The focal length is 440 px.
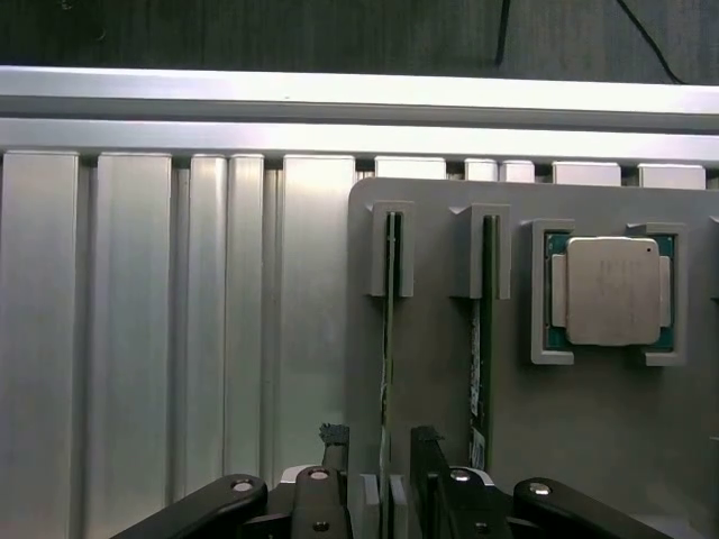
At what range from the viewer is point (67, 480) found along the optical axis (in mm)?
185

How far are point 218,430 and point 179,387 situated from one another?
25mm

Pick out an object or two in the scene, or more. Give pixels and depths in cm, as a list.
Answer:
- CPU (612, 290): 17.3 cm
- grey fixture plate (437, 372): 18.3 cm
- ribbed aluminium table (169, 338): 18.9 cm

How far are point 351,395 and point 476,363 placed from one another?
2.08 inches

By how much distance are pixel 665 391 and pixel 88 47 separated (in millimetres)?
1258

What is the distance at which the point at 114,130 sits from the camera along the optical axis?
7.49 inches

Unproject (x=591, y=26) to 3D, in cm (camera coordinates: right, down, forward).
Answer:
(57.9, -61.8, 108.7)

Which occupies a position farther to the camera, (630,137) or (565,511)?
(630,137)

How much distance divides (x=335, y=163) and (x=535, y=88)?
97 millimetres

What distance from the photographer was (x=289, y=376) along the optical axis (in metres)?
0.188

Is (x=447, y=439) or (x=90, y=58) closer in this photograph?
(x=447, y=439)

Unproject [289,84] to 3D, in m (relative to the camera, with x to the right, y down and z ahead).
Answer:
(-0.031, -0.084, 0.195)

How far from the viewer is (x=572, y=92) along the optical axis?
0.199 metres

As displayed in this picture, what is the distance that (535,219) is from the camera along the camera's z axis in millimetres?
187

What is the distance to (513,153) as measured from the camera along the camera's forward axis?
0.646ft

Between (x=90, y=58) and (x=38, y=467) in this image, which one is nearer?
(x=38, y=467)

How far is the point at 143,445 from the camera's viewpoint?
0.187 metres

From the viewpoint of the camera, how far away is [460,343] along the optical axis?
184mm
